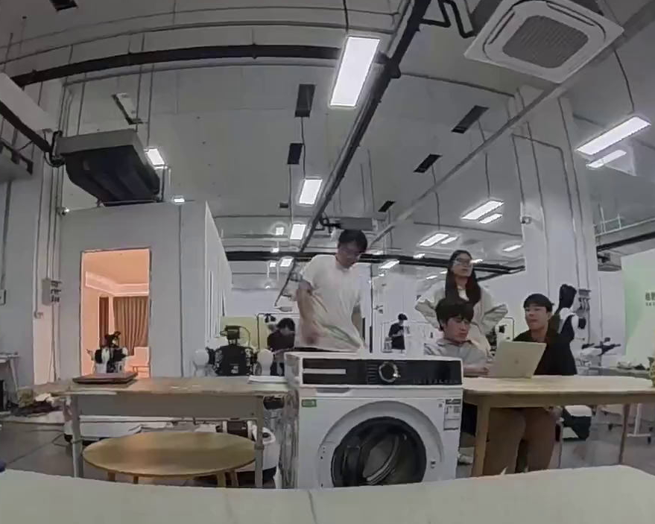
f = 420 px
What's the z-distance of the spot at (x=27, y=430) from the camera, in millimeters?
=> 3310
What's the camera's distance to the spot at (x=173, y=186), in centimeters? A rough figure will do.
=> 857
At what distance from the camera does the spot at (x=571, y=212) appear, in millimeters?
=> 6520
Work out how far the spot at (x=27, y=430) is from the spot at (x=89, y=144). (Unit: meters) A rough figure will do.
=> 3.58
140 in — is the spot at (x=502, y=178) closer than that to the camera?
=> nope
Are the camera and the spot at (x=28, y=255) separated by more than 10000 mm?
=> nope
